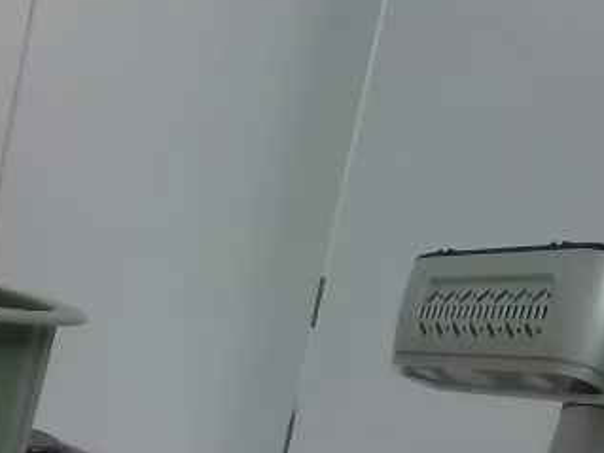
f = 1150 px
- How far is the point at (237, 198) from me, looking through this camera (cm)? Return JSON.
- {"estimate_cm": 86.9}
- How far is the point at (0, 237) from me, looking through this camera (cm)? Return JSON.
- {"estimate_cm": 65.7}
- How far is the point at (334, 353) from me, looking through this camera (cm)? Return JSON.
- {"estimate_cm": 98.9}
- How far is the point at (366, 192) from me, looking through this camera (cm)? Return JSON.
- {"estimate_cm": 100.4}
